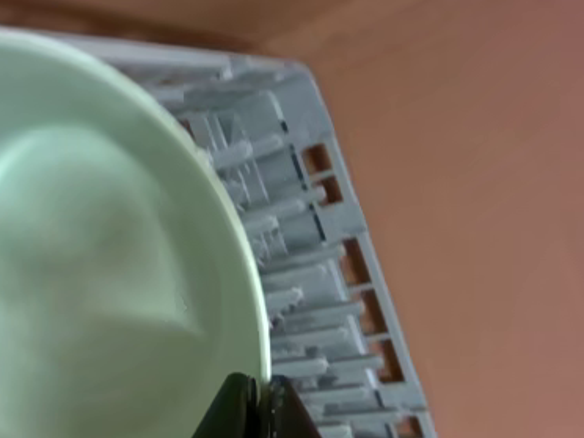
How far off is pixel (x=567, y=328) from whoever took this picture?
45.8 cm
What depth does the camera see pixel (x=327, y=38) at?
49.5 cm
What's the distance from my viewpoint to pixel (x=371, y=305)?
50.4 cm
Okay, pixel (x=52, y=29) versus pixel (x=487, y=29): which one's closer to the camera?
pixel (x=52, y=29)
